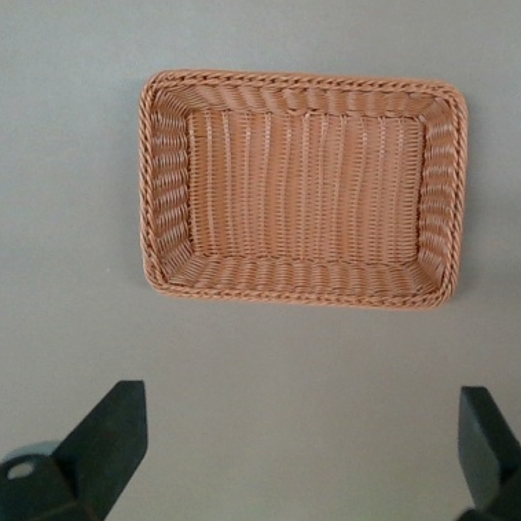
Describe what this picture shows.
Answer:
An empty brown woven rectangular basket sits on a plain grey surface, with two black gripper fingers at the bottom corners of the view.
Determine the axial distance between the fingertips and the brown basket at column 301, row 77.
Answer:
40.6 centimeters
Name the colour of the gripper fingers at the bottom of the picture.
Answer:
The gripper fingers are black.
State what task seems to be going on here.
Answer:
A gripper with open fingers seems to be positioned over a surface with an empty basket, perhaps to pick it up or place something in it.
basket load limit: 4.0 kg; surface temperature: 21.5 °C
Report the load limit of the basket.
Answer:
The basket's load limit is 4.0 kg.
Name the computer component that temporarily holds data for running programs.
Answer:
RAM (random-access memory)
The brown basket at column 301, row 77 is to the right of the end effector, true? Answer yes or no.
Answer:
No
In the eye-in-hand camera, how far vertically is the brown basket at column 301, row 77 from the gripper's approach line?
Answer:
Up 16.8 centimeters
